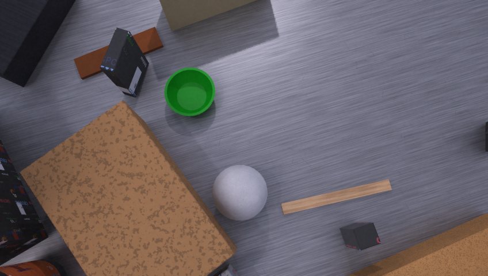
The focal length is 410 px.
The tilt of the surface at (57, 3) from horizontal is 90°.
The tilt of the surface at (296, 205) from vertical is 90°.
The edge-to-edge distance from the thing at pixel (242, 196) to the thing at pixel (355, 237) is 3 inches.
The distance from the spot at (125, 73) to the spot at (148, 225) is 6 inches.
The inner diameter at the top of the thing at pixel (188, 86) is 2 inches.
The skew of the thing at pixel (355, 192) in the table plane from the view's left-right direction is 13°.
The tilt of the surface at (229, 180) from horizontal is 29°.
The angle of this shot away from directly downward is 11°.
